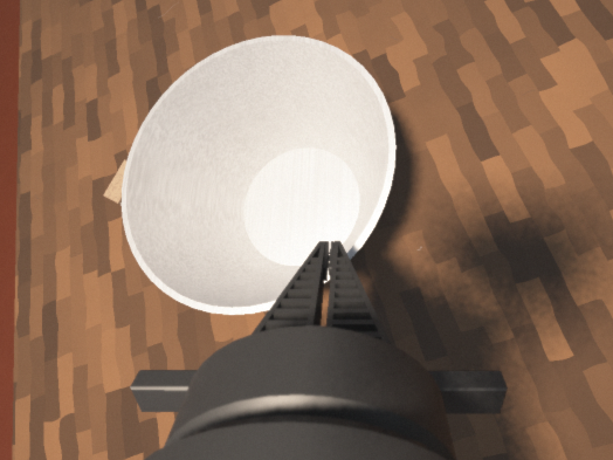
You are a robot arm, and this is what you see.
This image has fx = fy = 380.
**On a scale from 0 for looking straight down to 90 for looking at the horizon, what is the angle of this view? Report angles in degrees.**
24

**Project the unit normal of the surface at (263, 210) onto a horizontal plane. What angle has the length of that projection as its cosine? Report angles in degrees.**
90

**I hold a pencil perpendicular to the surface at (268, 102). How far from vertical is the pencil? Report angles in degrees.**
68

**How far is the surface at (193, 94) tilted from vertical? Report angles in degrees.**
17

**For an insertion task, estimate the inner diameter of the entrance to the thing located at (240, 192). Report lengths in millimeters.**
153

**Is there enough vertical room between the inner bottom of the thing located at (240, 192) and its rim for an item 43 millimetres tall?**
yes

